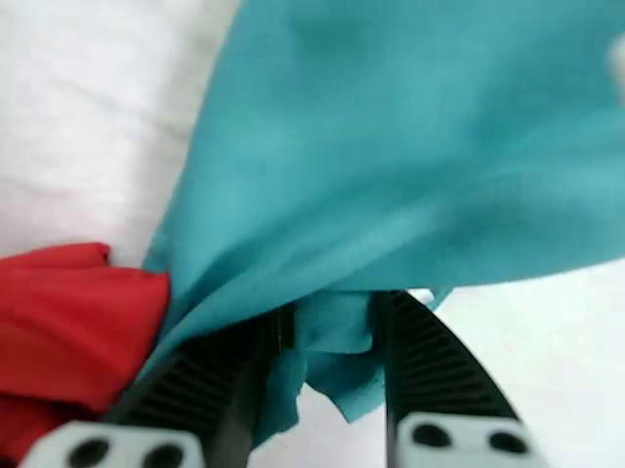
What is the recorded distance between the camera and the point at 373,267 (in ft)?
0.39

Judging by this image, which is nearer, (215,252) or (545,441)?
(215,252)

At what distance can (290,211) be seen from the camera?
11.6 cm

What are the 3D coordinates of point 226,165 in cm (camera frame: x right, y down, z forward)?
(-2.1, -1.7, 10.8)

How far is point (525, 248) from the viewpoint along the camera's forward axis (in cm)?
11.9

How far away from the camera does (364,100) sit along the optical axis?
0.11 m

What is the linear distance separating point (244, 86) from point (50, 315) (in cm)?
6.6

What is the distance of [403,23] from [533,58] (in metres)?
0.03

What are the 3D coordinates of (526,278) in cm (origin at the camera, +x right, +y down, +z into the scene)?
(5.9, 1.3, 12.2)

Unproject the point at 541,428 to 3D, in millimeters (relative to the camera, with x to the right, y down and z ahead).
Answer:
(83, 71, 160)

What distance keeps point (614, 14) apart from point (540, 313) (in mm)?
83

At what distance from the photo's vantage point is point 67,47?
0.329ft

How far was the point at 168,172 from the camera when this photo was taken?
114 millimetres

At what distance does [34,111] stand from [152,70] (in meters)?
0.03

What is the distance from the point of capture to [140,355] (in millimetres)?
104

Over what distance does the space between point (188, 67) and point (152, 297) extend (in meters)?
0.06

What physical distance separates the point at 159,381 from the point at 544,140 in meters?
0.11

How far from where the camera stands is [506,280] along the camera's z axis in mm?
123

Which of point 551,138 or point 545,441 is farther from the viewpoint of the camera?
point 545,441

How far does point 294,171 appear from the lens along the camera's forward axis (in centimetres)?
11.3
